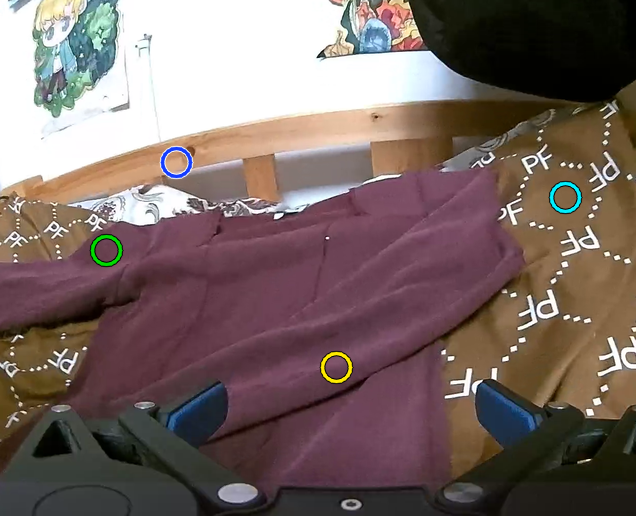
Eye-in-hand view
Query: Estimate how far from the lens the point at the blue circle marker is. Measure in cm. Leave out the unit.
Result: 56.4
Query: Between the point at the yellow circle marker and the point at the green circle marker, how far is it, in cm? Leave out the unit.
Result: 34.6
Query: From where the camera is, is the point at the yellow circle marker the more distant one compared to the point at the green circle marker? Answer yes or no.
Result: no
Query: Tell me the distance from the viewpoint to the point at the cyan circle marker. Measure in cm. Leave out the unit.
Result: 27.6
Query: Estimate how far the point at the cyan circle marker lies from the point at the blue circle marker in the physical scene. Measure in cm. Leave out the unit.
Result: 52.6
